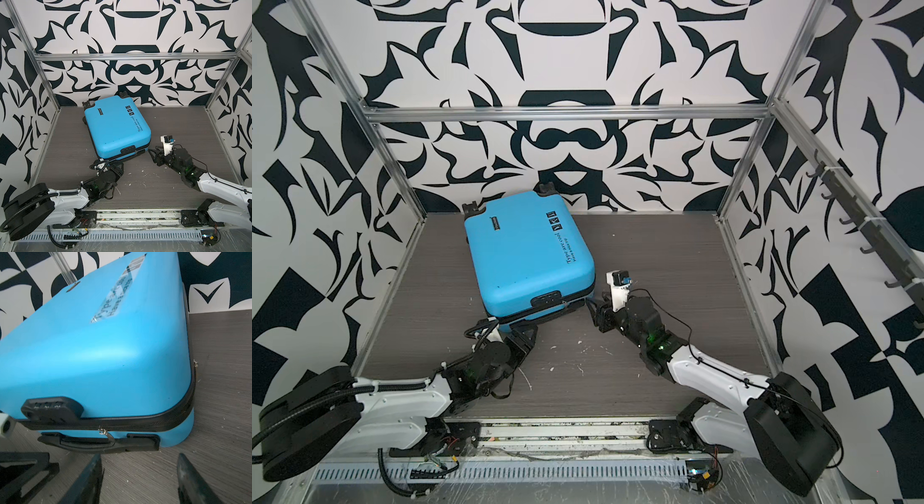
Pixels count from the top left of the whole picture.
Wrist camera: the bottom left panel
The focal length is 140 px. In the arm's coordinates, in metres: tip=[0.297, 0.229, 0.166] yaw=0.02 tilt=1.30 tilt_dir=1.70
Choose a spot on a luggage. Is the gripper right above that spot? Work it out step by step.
Luggage: at (82, 357)
Going straight down, the gripper lands at: (180, 498)
Gap right in the image ≈ -0.031 m
Gap up in the image ≈ 0.062 m
Image right, in the arm's axes = (cos(yaw), sin(yaw)) = (cos(0.02), sin(0.02)) = (1.000, 0.020)
Image up, in the arm's axes = (-sin(yaw), cos(yaw)) = (-0.020, 1.000)
Move = gap right · image right + gap up · image up = -0.031 · (1.000, 0.020) + 0.062 · (-0.020, 1.000) = (-0.032, 0.061) m
New position = tip + move = (0.297, 0.229) + (-0.032, 0.061) = (0.265, 0.290) m
Distance to move = √((-0.032)² + 0.061²) = 0.069 m
Lined up (within 0.02 m)? 0.069 ≥ 0.02, so no
